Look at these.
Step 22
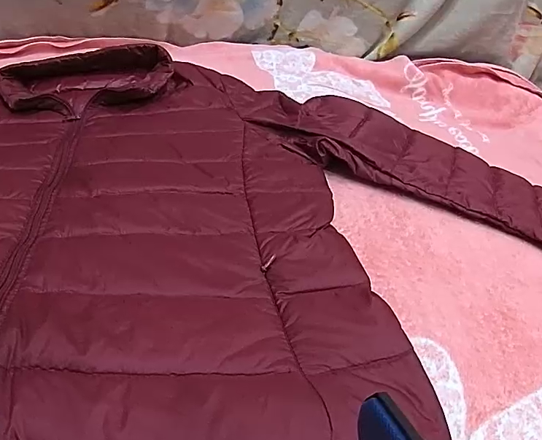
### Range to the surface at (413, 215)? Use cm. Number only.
44.4

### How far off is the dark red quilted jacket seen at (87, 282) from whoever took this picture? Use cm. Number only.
27.7

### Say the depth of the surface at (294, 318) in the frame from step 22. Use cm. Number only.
28.4

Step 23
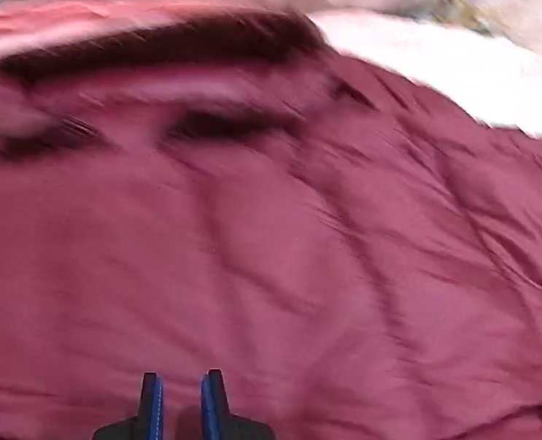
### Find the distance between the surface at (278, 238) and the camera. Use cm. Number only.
19.0

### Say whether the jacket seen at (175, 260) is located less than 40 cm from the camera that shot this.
yes

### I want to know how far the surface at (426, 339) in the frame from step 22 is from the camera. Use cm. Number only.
31.0

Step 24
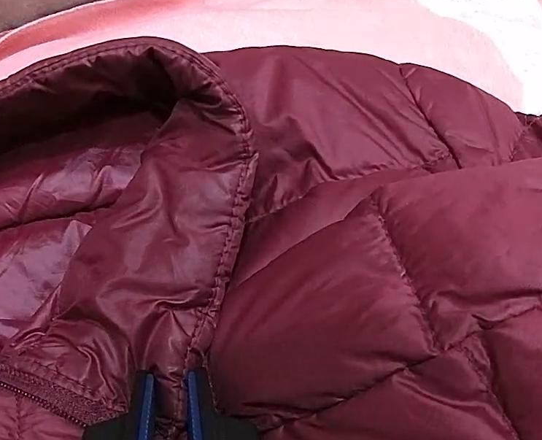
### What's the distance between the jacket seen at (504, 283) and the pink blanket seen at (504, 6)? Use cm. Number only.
23.5

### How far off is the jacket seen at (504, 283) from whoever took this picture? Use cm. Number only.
10.3

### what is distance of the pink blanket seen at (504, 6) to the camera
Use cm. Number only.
24.7

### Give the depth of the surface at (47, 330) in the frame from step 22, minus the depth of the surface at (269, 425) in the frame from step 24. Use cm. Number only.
12.6

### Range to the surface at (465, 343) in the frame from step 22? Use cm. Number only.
31.4

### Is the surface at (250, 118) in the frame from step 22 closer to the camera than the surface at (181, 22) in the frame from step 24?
no

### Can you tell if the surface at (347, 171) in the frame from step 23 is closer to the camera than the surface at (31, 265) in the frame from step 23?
no

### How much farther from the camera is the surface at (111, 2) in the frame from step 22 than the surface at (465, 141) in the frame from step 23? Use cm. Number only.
42.0

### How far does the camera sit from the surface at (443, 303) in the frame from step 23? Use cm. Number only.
17.2

